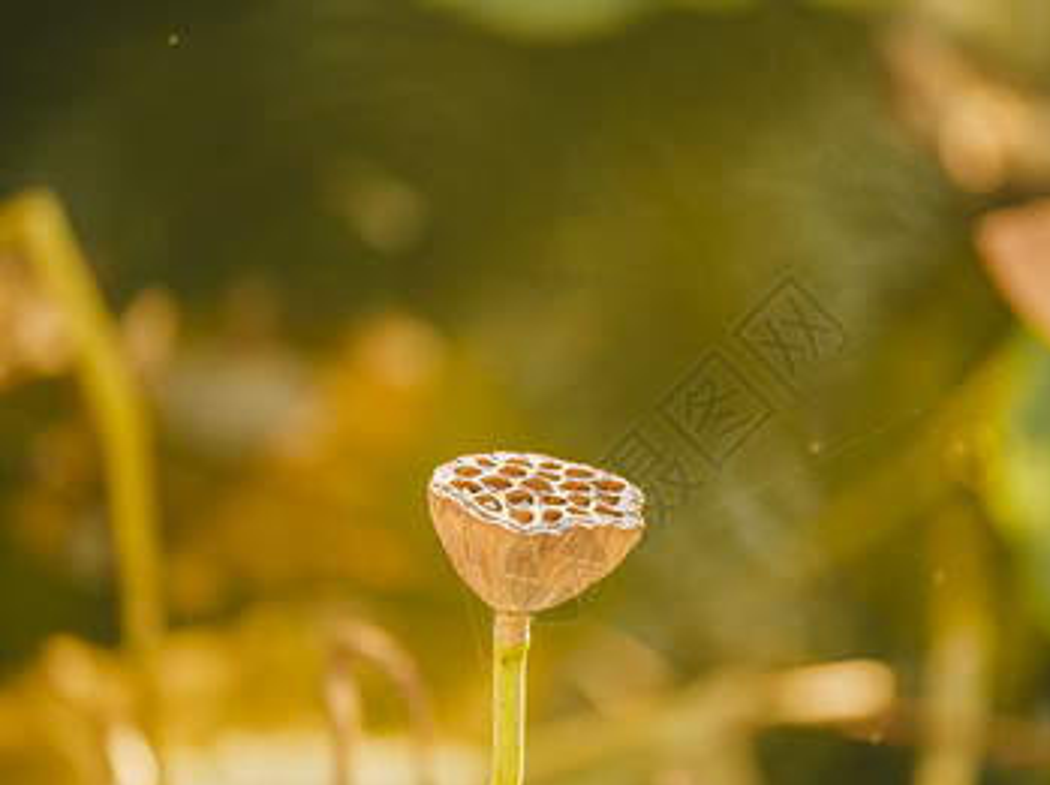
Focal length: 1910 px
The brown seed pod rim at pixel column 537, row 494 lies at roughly 76 cm from the camera.
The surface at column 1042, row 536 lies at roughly 109 cm from the camera.
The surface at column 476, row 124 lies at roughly 107 cm from the camera.
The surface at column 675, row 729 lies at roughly 109 cm from the camera.
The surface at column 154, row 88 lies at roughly 104 cm from the camera.
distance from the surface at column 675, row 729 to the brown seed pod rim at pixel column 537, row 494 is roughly 36 cm
